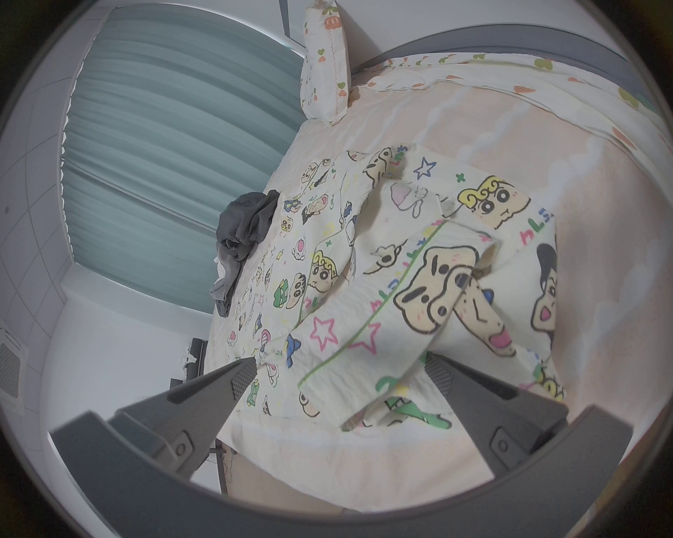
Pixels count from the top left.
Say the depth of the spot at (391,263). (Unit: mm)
~123 mm

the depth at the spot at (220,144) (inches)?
~43.4 in

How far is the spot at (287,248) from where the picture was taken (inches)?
~13.0 in

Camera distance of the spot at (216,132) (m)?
~1.027 m

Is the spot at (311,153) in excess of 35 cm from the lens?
yes

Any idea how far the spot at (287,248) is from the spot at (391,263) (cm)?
~24.7 cm

